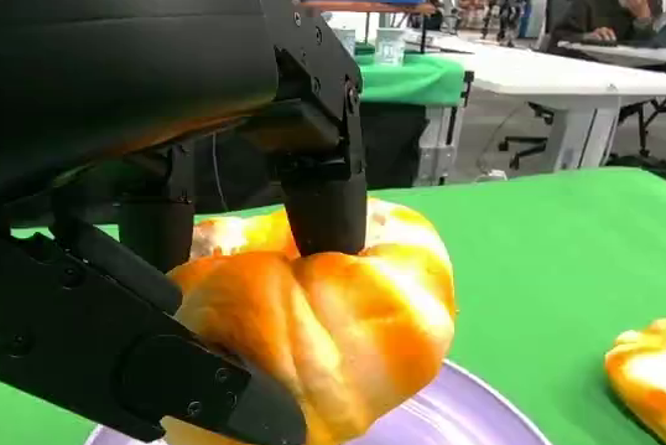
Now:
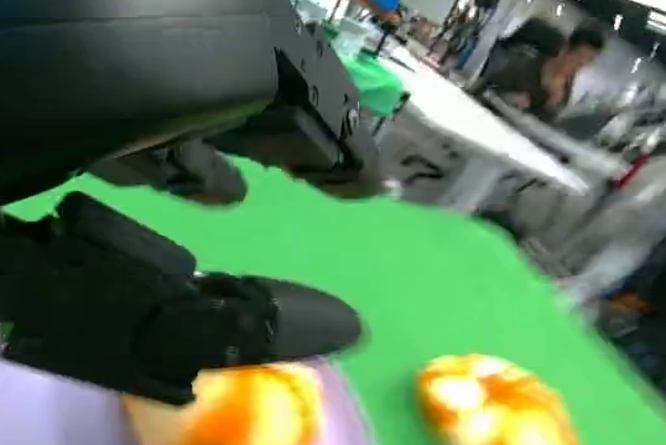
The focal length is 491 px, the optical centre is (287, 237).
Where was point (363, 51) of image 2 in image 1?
[407, 53]
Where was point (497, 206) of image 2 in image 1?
[622, 153]
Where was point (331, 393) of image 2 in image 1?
[495, 415]
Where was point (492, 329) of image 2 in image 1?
out of view
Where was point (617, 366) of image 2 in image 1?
out of view
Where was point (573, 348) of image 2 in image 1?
out of view
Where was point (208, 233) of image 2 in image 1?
hidden
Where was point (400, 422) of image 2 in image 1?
[601, 427]
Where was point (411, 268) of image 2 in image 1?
[545, 243]
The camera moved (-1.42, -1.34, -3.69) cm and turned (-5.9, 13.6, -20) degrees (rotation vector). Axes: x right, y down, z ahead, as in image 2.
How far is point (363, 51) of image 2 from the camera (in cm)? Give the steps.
In image 1: (407, 53)
Lens distortion: small
Without the rotation = (407, 53) rotated by (5.9, -13.6, 20) degrees = (356, 36)
Disparity in y = 36 - 51 = -15 px
Pixels from centre = 36 - 237 = -201 px
Depth = (focal length * move down - pixels from centre * move ahead) / disparity = (491 * (-1.34) - (-201) * (-3.69)) / (-15) = (-657.94 - 741.69) / (-15) = -1399.63 / (-15) = 93.3 cm
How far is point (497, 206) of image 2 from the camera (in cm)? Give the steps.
In image 1: (622, 153)
Lens distortion: small
Without the rotation = (622, 153) rotated by (5.9, -13.6, 20) degrees = (492, 203)
Disparity in x = 492 - 497 = -5 px, too small to triangulate
Depth by eye: about 355.8 cm
